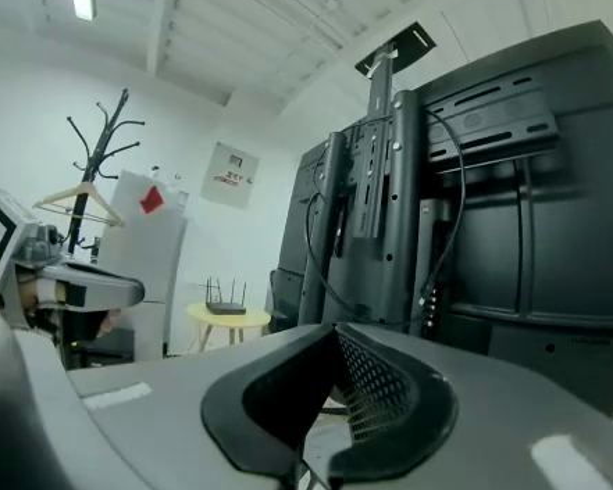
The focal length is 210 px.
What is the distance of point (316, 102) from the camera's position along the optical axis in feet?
6.591

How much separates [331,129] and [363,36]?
1.365 metres

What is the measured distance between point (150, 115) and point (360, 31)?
2.071 m

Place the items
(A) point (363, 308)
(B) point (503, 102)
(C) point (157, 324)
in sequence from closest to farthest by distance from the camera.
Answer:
1. (B) point (503, 102)
2. (A) point (363, 308)
3. (C) point (157, 324)

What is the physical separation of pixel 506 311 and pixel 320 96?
240.3cm

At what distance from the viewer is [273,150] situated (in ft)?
7.312

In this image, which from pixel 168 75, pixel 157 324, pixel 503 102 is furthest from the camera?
pixel 168 75

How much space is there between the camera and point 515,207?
229mm

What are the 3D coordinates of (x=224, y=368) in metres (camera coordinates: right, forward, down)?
(-0.027, 0.063, 0.040)

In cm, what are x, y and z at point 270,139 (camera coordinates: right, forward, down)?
(-43.5, 220.3, -119.1)

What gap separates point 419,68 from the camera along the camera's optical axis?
1.280 m

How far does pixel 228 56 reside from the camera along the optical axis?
1.539m

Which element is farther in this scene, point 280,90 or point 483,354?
point 280,90

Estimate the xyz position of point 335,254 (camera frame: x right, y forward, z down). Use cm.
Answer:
(7.5, 54.2, 2.6)

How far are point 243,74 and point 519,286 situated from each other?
262.0 centimetres

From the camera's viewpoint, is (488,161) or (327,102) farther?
(327,102)

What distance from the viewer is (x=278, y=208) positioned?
90.27 inches

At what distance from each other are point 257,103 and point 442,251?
255.4 cm

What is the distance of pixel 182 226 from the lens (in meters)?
1.770

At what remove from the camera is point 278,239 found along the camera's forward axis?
7.586 feet

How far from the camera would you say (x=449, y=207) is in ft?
1.042

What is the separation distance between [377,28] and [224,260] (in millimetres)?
2344

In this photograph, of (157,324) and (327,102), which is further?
(327,102)
